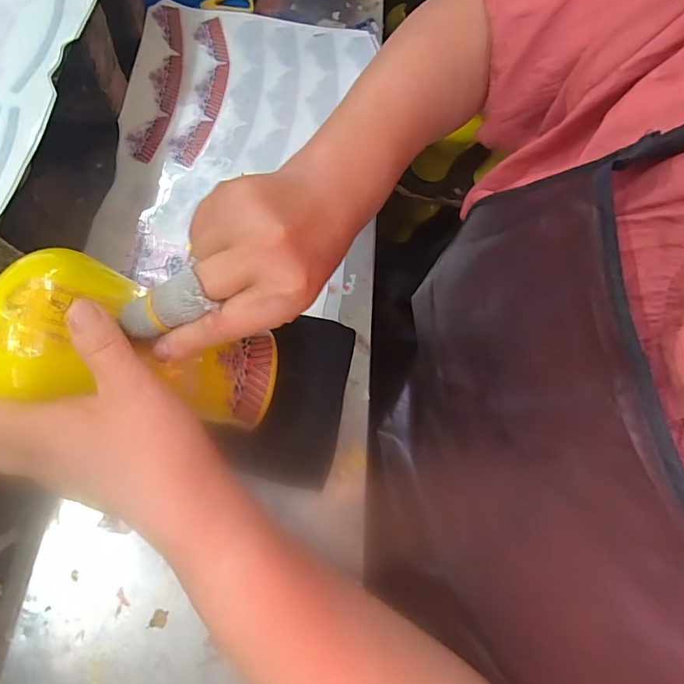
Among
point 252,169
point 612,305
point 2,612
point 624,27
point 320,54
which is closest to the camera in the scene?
point 612,305

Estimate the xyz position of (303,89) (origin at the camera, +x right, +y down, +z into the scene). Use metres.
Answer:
(-0.046, -0.285, 0.473)

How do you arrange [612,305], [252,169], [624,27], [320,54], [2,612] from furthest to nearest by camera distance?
[320,54] > [252,169] > [2,612] > [624,27] > [612,305]

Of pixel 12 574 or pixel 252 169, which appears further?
pixel 252 169

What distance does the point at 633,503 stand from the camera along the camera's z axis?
0.200 meters

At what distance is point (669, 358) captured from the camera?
194 millimetres

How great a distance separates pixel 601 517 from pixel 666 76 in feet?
0.637

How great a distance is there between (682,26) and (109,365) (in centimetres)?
29.9

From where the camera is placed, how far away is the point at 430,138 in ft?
1.039

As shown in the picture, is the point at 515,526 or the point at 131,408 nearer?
the point at 131,408

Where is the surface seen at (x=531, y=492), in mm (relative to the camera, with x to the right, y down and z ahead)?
(82, 64, 238)

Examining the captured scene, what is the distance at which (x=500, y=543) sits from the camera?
0.844 feet

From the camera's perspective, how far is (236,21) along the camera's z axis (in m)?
0.476

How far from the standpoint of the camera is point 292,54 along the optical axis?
0.482 metres

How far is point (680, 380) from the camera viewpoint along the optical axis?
0.617 feet

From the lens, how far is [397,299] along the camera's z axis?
0.461m

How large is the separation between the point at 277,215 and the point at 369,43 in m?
0.433

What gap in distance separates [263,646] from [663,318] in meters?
0.218

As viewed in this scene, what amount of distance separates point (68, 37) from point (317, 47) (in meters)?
0.291

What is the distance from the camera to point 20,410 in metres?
0.199

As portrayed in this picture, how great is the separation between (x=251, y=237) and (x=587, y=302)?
145 mm

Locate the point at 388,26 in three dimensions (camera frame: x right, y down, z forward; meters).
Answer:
(0.106, -0.767, 1.029)

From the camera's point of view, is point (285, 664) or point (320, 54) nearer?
point (285, 664)
